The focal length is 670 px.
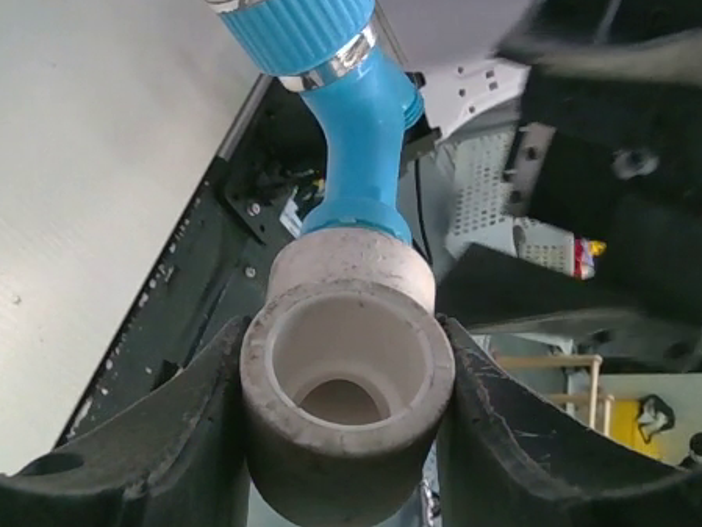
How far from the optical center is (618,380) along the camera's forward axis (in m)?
4.459

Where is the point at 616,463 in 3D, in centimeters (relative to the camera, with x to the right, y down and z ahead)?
(2.8, 2.1, 7.2)

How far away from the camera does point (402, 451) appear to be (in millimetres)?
109

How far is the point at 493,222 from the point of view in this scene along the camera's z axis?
0.893 meters

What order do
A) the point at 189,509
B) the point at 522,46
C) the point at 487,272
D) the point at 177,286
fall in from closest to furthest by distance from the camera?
the point at 189,509 → the point at 522,46 → the point at 487,272 → the point at 177,286

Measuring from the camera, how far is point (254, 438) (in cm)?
11.1

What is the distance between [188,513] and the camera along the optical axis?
0.071 m

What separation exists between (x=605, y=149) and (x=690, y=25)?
5.5 cm

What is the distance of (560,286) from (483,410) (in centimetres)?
18.1

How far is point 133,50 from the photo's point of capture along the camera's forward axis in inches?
19.37

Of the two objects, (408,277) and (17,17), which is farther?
(17,17)

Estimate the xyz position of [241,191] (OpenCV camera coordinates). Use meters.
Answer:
(-0.093, -0.061, 0.570)

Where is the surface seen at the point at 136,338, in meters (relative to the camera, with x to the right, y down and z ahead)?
(-0.150, 0.052, 0.471)

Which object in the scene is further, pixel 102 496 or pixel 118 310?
pixel 118 310

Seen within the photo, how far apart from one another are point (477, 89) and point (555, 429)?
0.500 metres

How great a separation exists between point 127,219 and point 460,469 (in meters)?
0.420

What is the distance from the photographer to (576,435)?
0.082 m

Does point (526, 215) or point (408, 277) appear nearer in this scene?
point (408, 277)

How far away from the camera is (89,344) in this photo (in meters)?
0.438

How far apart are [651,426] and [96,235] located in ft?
15.038

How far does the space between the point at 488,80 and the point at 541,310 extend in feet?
1.153

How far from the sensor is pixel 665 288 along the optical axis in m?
0.262

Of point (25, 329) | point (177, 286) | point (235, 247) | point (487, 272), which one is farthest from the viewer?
point (235, 247)
